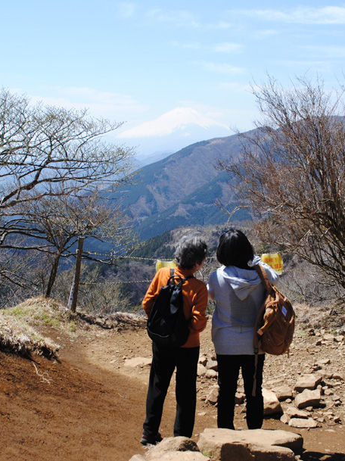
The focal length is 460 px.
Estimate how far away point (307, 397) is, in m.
4.250
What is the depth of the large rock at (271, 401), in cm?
410.9
